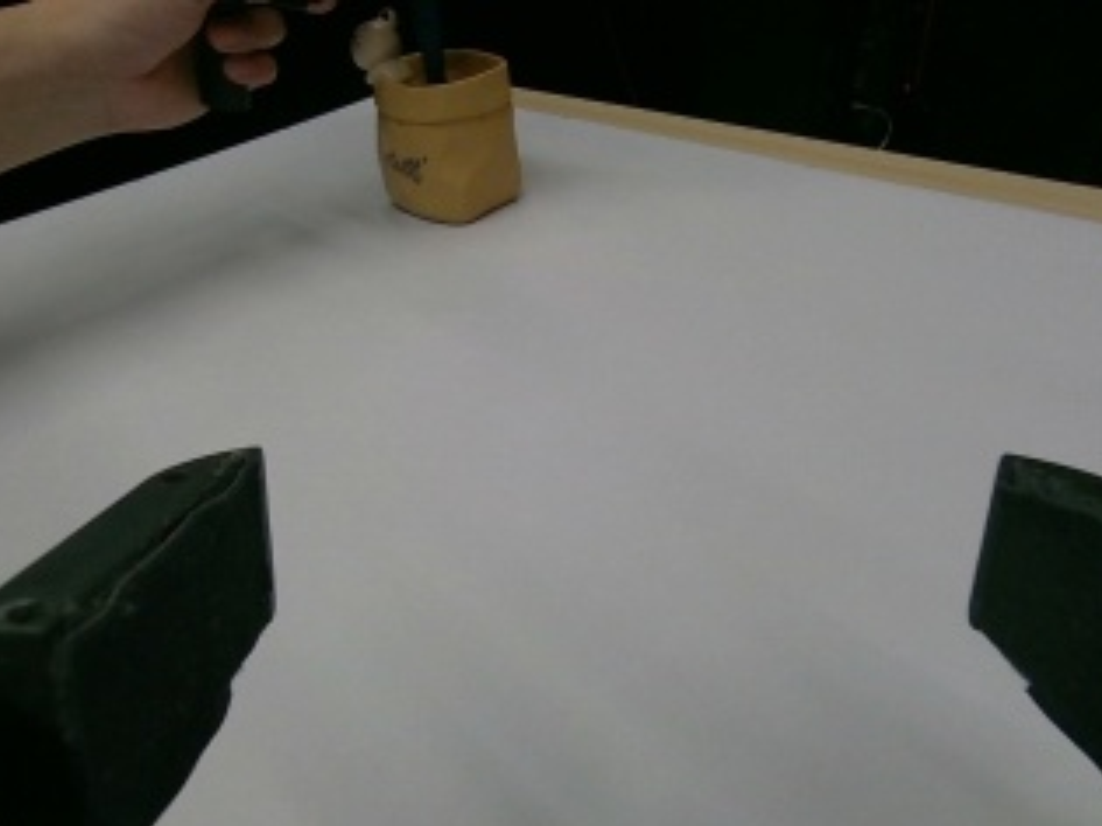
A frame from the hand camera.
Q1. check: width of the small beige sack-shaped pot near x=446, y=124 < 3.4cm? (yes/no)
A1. no

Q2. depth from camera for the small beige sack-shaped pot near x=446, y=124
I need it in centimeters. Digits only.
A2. 39.9

